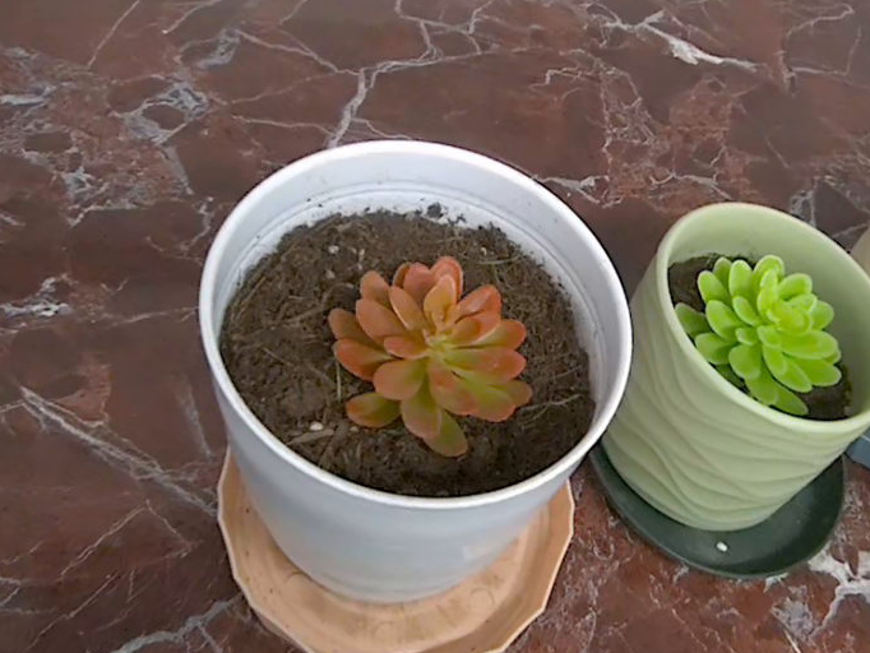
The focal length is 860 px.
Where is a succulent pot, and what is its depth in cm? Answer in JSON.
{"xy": [709, 453], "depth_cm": 32.6}
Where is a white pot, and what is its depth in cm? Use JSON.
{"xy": [387, 549], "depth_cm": 23.9}
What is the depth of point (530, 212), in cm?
30.3
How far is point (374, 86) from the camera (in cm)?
48.6
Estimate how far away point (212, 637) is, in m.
0.301
